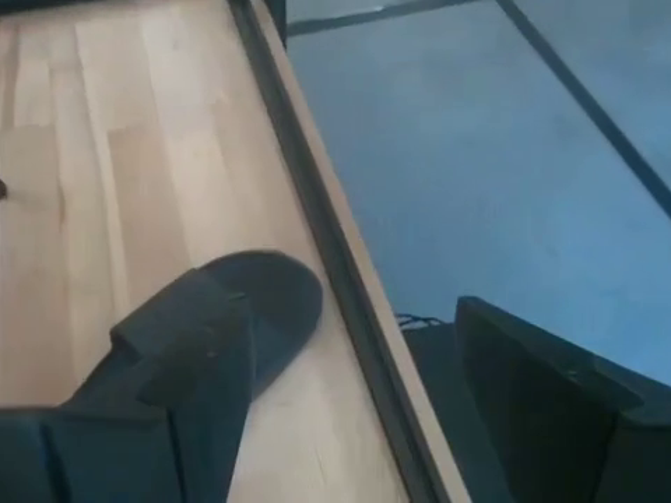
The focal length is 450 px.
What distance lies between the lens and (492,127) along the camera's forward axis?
1640 millimetres

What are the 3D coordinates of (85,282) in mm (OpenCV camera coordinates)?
(-190, 24, 333)

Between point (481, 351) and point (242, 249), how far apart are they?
0.927 feet

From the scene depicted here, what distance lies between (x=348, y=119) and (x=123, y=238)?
4.420 ft

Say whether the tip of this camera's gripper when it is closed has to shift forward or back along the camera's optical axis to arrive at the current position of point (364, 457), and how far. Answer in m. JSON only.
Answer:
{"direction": "forward", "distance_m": 0.190}

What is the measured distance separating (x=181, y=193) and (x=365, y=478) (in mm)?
260

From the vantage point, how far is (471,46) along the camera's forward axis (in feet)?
6.041

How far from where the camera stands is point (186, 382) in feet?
0.232

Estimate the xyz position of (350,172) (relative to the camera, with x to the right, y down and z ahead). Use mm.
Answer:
(45, -258, 1494)

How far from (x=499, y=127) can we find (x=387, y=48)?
1.781ft

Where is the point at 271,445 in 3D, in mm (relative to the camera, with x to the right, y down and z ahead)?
(-42, 128, 297)

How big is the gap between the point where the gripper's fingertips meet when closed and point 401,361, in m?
0.221

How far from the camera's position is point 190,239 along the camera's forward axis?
358mm

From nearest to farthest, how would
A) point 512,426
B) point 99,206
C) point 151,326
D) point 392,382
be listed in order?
point 512,426 → point 151,326 → point 392,382 → point 99,206

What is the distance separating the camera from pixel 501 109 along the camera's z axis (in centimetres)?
168.9

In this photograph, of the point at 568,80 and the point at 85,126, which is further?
the point at 568,80

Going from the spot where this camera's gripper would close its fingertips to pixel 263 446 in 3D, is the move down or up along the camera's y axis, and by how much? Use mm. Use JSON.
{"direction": "down", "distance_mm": 110}

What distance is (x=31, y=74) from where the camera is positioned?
42.2cm

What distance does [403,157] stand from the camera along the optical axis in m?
1.544

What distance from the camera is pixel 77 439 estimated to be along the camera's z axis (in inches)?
1.78

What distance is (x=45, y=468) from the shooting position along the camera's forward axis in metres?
0.040

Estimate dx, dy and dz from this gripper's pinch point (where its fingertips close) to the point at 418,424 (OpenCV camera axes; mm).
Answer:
(50, 94, 189)

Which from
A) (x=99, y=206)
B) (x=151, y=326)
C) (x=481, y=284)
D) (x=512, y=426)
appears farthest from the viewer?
(x=481, y=284)

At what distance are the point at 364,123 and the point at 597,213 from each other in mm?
814

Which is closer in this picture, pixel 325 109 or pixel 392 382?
pixel 392 382

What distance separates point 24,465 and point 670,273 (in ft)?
5.685
